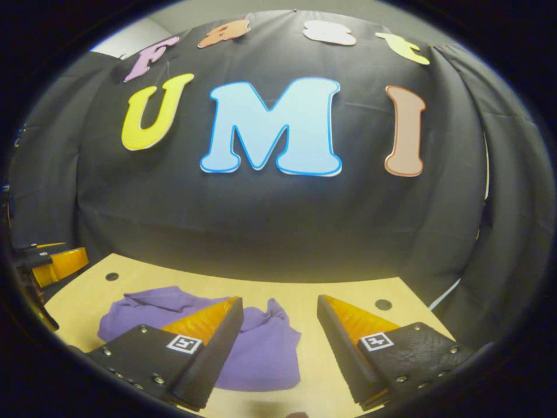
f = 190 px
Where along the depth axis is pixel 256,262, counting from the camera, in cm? 50.3
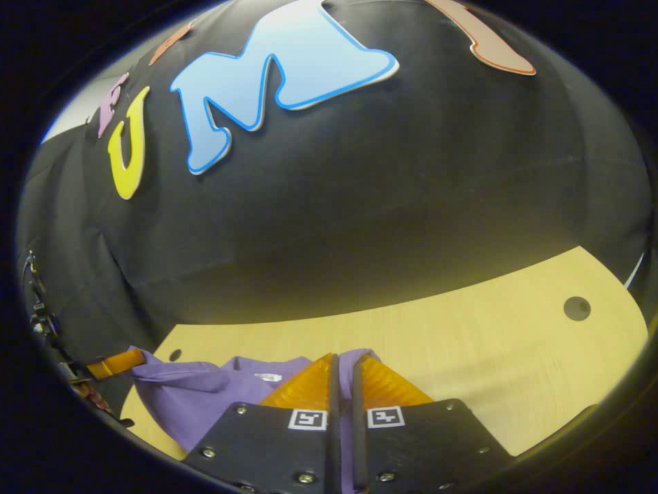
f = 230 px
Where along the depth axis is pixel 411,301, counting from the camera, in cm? 33.5
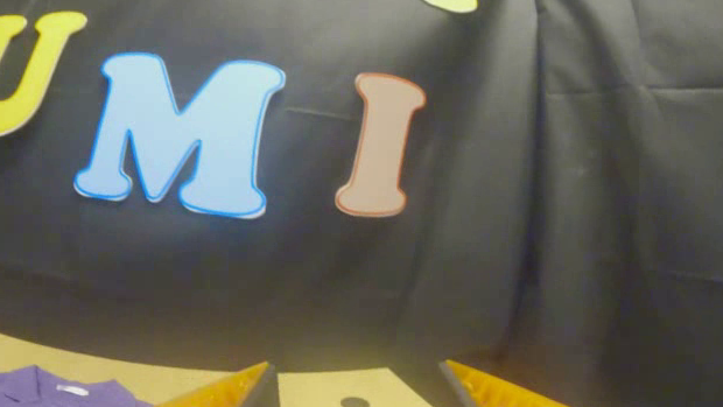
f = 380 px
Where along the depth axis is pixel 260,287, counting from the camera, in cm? 64.4
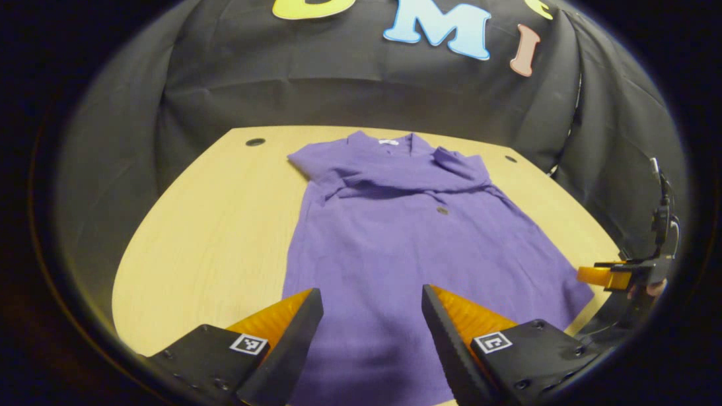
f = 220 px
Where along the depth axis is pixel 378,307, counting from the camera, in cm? 20.0
